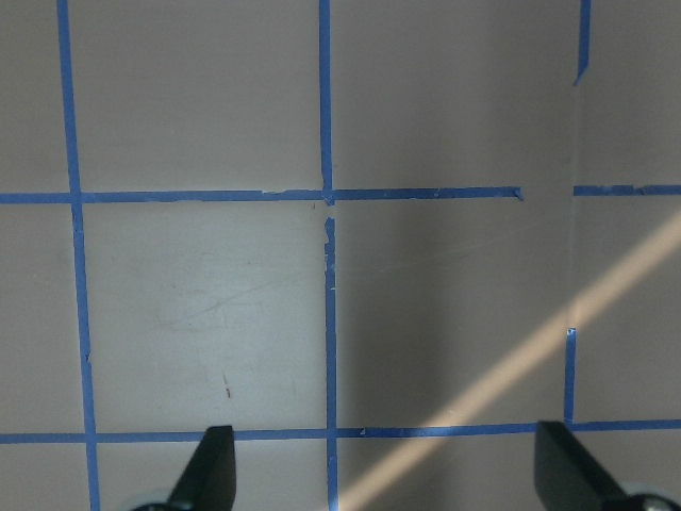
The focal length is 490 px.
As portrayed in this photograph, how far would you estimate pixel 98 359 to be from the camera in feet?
1.591

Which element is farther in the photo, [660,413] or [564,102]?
[660,413]

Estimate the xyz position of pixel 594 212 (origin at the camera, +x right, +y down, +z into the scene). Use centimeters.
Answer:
(24.4, -4.4, 48.0)

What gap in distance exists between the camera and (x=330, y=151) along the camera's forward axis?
469mm

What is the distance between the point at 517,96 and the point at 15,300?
1.707ft

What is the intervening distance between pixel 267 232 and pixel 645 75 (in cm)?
39.0

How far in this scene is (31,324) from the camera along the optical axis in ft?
1.574

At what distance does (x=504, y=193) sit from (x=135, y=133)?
355 mm

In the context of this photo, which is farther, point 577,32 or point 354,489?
point 354,489

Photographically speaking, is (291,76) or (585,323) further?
(585,323)

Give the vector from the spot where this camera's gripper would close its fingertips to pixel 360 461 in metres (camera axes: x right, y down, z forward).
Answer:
(0.005, 0.150, 0.342)

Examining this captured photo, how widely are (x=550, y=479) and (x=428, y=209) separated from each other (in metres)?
0.359

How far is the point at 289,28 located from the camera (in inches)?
17.94

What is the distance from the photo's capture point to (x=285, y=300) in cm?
48.3

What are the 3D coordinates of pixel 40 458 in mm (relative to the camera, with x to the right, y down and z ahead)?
(-304, 202, 494)

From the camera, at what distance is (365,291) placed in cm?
48.4

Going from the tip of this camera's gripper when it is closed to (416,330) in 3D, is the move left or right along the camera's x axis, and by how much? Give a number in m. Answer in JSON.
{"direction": "right", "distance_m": 0.060}

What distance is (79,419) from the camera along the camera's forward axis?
0.491 meters

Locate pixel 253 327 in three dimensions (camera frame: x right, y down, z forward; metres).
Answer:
(-0.088, 0.069, 0.485)

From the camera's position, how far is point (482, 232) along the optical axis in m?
0.479

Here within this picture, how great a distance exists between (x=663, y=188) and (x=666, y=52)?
0.128 metres

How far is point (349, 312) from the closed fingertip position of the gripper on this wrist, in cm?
32.5

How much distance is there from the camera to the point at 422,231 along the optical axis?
1.569 ft

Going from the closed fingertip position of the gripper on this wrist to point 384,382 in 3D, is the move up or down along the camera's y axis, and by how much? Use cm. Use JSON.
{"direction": "down", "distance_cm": 6.8}

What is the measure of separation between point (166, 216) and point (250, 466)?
264mm
